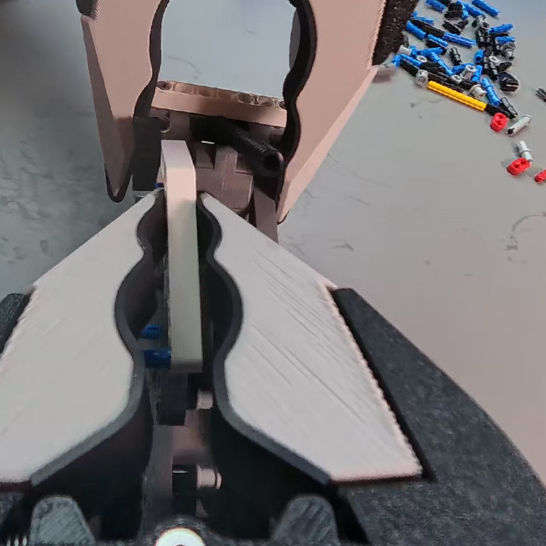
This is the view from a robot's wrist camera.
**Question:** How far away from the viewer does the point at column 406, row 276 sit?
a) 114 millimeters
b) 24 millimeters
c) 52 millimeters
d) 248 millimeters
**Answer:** d

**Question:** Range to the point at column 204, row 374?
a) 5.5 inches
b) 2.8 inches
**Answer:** a

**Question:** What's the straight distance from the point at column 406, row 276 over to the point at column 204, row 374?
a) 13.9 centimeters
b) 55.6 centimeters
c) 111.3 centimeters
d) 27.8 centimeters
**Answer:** a

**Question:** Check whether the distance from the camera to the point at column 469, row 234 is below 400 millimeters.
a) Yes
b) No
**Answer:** a

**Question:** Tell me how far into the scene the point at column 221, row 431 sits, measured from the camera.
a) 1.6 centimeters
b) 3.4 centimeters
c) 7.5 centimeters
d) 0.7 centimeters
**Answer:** c

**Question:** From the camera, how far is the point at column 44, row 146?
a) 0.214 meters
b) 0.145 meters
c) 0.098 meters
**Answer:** a

